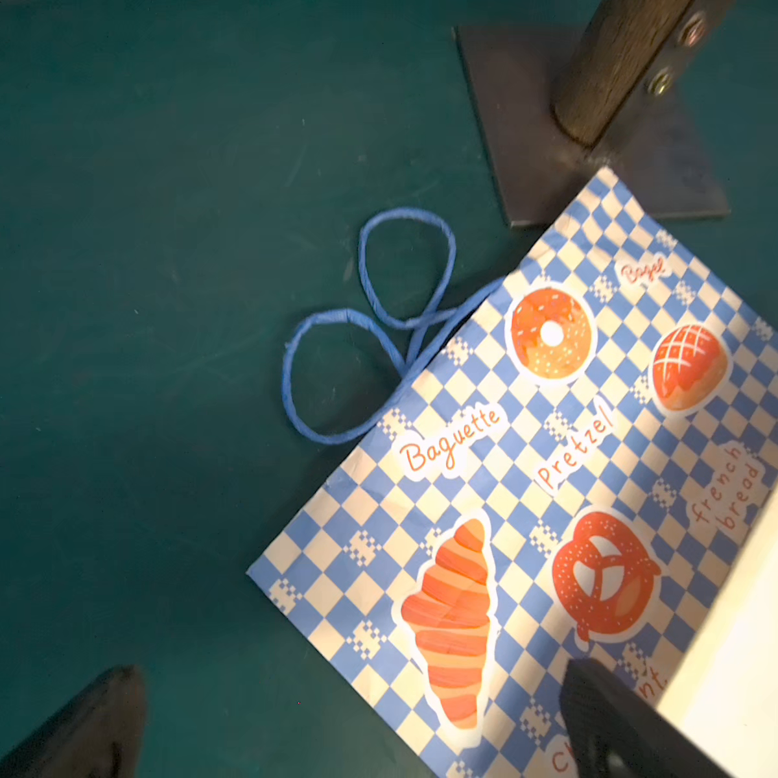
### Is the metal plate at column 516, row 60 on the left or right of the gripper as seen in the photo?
Looks like right.

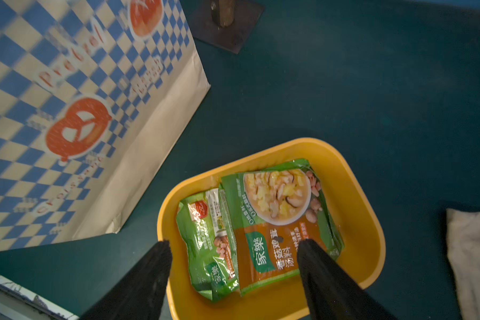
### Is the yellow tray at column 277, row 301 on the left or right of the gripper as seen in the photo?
Looks like right.

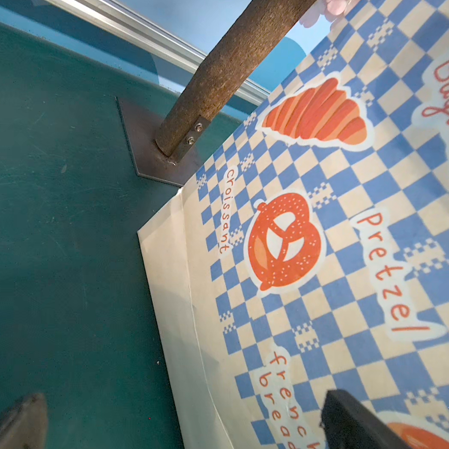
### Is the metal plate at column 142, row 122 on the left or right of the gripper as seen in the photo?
Looks like left.

